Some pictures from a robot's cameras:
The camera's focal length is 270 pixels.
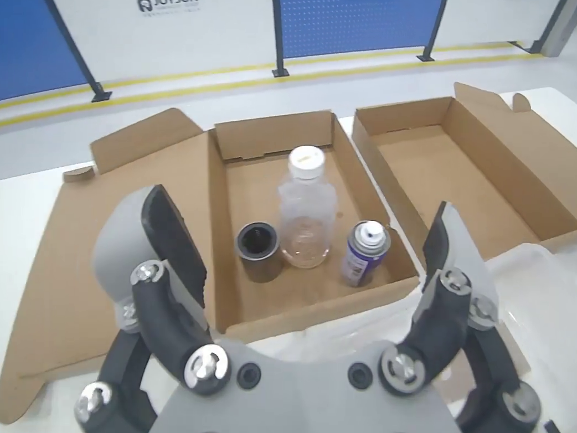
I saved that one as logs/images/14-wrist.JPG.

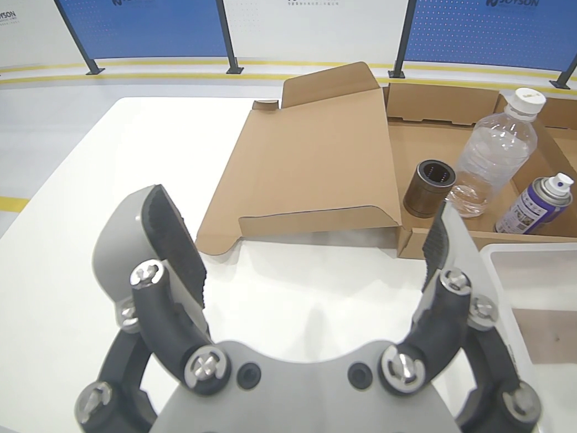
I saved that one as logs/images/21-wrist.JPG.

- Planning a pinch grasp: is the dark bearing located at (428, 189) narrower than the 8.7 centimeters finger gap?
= yes
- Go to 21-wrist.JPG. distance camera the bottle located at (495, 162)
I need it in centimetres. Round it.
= 30
